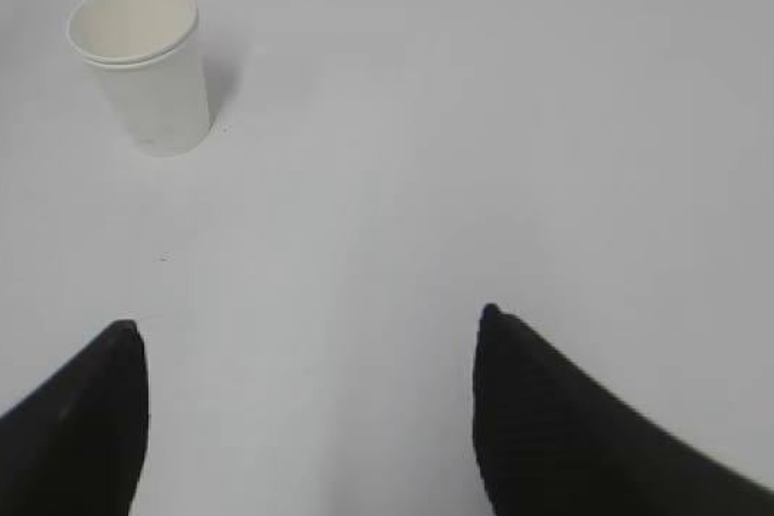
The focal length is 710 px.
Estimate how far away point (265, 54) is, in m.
0.497
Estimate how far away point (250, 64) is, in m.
0.492
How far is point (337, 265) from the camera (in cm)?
38.3
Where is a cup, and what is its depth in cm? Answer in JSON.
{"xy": [143, 65], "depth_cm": 37.6}
